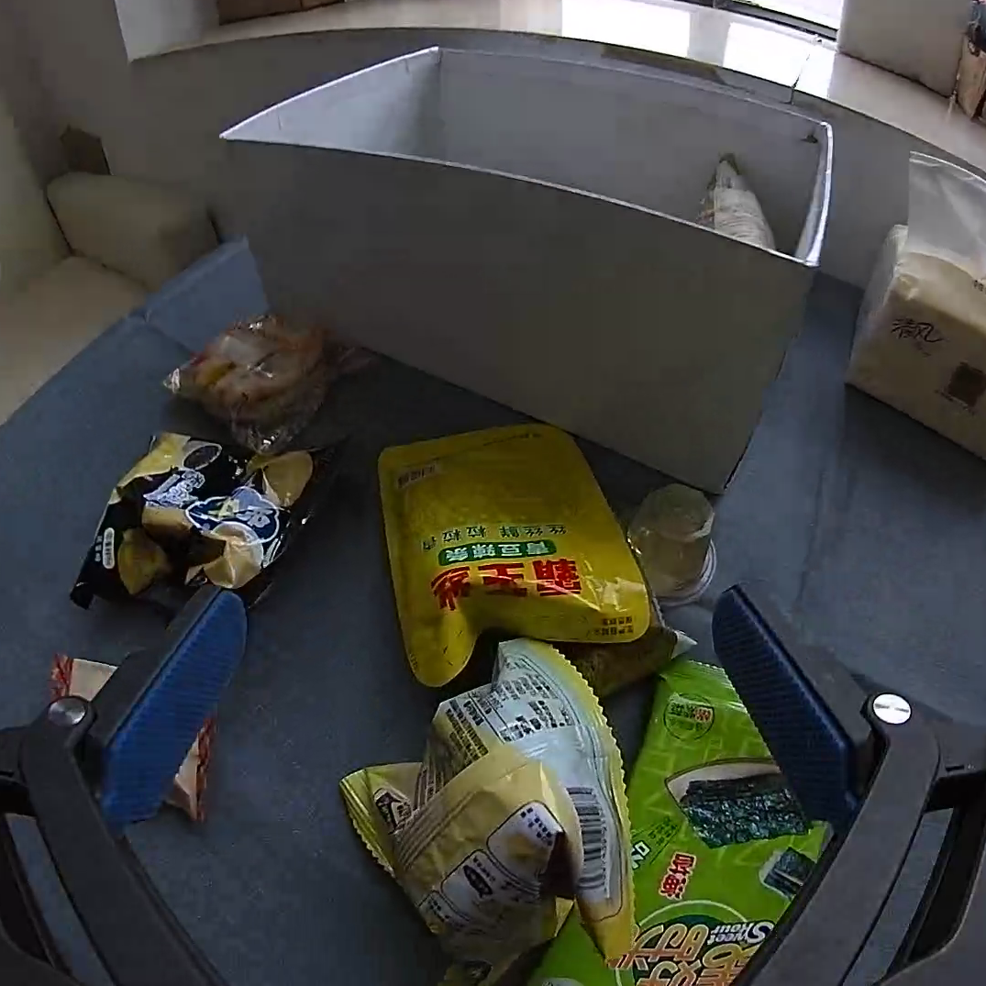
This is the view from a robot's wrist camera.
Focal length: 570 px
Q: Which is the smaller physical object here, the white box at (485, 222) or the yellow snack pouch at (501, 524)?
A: yellow snack pouch
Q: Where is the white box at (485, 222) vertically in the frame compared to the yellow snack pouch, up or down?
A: up
